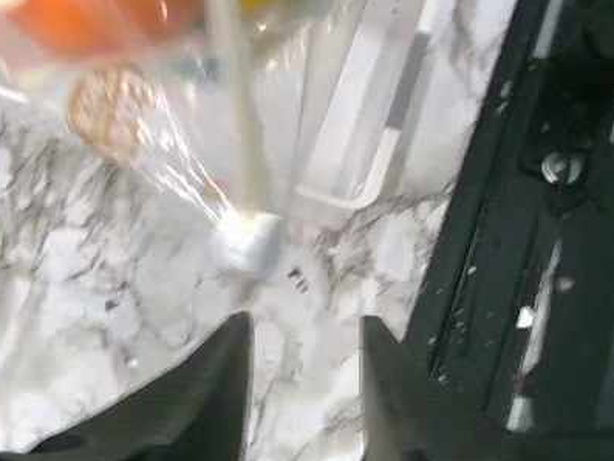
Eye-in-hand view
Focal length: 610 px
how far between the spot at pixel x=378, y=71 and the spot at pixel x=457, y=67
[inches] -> about 2.8 inches
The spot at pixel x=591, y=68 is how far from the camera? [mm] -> about 466 millimeters
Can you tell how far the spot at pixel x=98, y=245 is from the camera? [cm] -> about 45.8 centimeters
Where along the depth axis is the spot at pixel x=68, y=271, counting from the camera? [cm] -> about 45.2 centimeters
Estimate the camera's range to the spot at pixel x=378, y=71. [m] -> about 0.513 meters
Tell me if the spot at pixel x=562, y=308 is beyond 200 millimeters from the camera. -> yes
